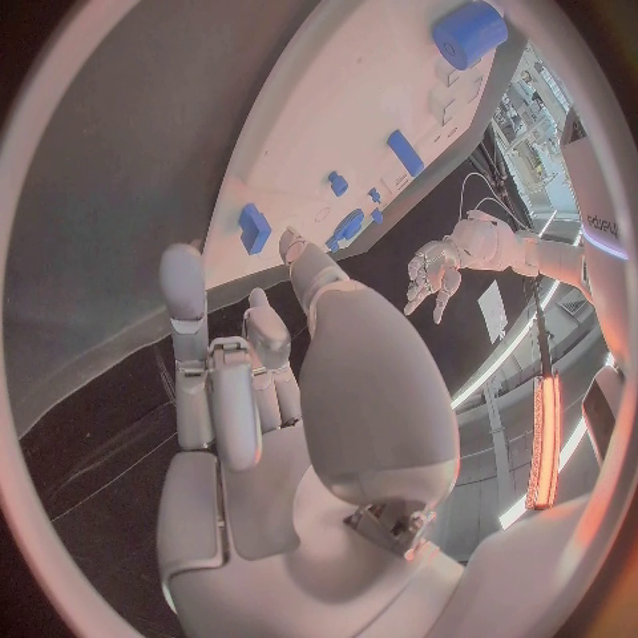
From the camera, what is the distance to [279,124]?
0.221 ft

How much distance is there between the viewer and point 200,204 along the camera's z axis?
95 mm

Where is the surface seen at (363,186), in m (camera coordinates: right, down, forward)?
(0.069, -0.143, 0.213)

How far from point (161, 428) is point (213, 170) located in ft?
2.348

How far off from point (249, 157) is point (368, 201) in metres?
0.257

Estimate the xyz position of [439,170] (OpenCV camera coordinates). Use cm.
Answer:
(37.2, -34.9, 38.1)

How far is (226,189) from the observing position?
0.314 ft

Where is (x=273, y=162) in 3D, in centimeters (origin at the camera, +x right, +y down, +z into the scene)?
(-2.3, -7.2, 8.7)

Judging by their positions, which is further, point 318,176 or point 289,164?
point 318,176

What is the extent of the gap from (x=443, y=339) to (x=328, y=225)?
1098 mm

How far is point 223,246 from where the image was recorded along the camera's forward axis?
0.461 feet

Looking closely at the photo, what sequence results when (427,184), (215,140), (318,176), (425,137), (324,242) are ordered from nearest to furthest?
(215,140) → (318,176) → (425,137) → (324,242) → (427,184)

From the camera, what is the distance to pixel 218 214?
10.8 cm

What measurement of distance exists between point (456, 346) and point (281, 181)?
1308 millimetres

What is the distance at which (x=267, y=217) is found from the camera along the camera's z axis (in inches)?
5.86

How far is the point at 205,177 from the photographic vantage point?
8.3 cm

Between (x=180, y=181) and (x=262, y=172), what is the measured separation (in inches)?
1.89

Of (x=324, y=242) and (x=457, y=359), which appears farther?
(x=457, y=359)

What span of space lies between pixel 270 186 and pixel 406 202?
55.1 cm

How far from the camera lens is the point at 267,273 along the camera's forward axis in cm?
26.5

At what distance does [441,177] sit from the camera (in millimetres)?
500

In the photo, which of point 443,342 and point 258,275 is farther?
point 443,342

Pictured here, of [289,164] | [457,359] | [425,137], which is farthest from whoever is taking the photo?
[457,359]
